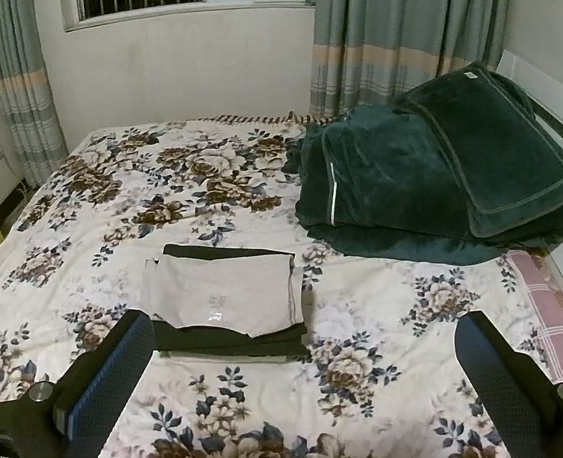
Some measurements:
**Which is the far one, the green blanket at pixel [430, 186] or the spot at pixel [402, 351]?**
green blanket at pixel [430, 186]

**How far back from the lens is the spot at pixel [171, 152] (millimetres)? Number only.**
1346

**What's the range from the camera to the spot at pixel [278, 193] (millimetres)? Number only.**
1143

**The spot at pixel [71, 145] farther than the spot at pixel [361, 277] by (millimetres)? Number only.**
1087

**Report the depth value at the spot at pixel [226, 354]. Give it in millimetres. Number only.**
672

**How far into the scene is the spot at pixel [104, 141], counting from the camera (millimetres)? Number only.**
1453

